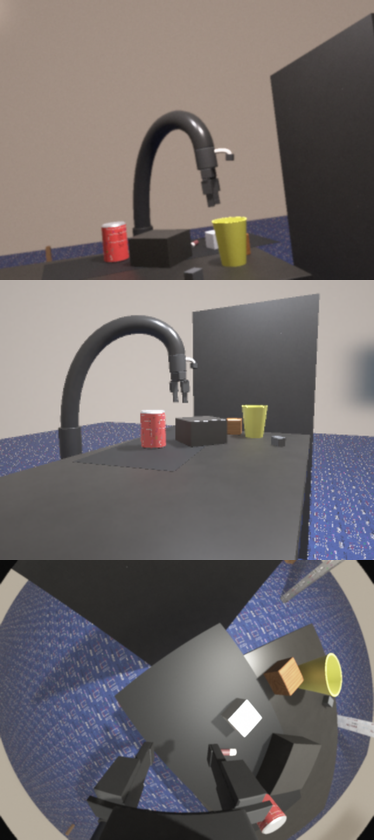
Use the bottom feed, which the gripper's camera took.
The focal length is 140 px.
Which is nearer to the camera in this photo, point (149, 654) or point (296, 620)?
point (149, 654)

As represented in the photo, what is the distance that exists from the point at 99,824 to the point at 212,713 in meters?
0.513

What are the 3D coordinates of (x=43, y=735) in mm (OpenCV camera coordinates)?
(-1622, 391, 881)

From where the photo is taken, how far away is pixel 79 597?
0.135m

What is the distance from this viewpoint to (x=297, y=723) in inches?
10.93

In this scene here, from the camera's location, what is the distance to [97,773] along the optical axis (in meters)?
0.933

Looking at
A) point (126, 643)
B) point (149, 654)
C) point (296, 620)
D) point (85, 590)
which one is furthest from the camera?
point (296, 620)

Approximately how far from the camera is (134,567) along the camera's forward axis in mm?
144

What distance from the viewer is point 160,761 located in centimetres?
93.9

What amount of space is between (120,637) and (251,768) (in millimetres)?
514

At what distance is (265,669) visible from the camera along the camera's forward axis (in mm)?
262

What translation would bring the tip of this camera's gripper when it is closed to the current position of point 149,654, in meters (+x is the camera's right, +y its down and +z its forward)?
(-0.182, -0.287, 0.494)

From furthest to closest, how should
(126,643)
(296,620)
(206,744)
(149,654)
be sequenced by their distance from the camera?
(296,620) → (149,654) → (126,643) → (206,744)

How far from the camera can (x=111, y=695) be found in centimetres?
88.6

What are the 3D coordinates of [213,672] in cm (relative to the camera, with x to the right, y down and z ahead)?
(5.3, -5.4, 25.8)

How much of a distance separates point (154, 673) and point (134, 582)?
0.193 metres

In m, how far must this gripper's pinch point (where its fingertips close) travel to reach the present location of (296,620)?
1.562

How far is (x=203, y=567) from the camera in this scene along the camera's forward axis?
20.8 centimetres

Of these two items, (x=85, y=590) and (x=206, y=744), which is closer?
(x=85, y=590)

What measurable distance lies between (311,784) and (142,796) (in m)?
1.228

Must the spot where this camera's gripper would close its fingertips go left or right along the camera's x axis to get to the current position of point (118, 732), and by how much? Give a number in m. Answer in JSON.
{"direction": "left", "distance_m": 0.505}

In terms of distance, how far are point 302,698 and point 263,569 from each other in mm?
425

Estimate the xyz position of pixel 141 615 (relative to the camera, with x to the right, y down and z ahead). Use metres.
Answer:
(-0.124, -0.228, 0.306)

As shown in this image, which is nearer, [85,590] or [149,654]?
[85,590]

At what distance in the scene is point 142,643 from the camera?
481 millimetres

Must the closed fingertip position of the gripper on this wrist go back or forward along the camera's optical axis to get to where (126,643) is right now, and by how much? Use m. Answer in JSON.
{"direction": "forward", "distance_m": 0.258}

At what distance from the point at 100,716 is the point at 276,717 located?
1.077 metres
